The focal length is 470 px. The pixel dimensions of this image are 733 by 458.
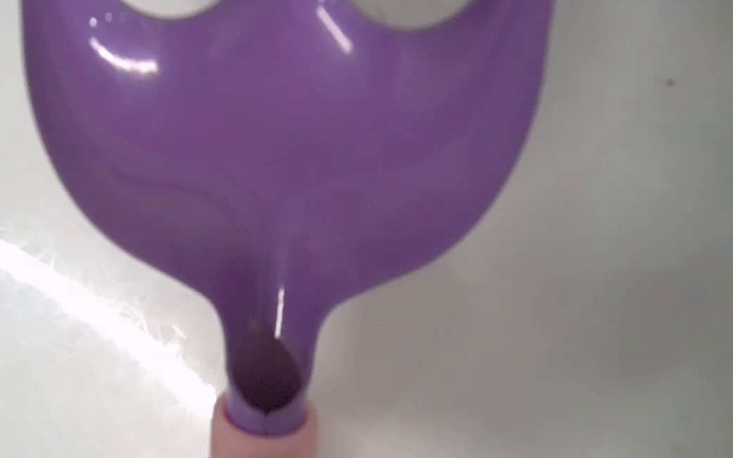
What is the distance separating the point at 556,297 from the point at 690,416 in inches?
1.62

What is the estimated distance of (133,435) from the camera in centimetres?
11.1

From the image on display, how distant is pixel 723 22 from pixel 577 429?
8.4 centimetres

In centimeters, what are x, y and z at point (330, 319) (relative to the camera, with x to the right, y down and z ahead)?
(-1.0, 2.0, 11.4)

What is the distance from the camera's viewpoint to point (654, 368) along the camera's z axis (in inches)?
4.94

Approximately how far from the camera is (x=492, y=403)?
4.84 inches

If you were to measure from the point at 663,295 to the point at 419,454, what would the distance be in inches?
2.49

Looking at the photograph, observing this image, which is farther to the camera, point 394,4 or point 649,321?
point 649,321

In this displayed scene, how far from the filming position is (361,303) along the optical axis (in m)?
0.115

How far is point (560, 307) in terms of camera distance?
0.120 metres

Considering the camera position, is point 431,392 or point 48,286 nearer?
point 48,286

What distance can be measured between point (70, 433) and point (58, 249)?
47mm

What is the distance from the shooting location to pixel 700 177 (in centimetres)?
11.8

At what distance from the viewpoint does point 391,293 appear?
11.5 centimetres

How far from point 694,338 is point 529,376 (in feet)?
0.115

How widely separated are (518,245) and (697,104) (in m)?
0.041

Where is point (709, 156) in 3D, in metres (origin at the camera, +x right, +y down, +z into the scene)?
(0.067, -0.013, 0.118)

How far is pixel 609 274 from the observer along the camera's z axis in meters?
0.120

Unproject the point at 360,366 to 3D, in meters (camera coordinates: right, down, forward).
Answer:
(-0.003, 0.031, 0.117)

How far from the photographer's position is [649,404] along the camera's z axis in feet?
0.417
